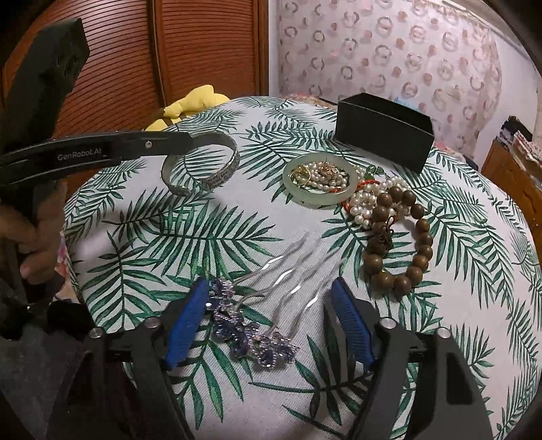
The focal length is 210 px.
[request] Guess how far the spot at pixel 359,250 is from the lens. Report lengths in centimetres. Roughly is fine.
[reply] 14 cm.
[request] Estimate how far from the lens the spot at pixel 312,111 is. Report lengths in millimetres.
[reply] 347 mm.
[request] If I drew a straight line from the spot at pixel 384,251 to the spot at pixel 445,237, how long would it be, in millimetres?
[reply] 87 mm.
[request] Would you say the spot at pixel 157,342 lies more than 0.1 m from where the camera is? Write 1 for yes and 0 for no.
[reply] 0
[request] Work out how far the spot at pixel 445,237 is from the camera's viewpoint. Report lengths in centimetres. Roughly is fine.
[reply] 14 cm.
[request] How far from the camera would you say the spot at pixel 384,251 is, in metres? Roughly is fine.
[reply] 0.13 m.
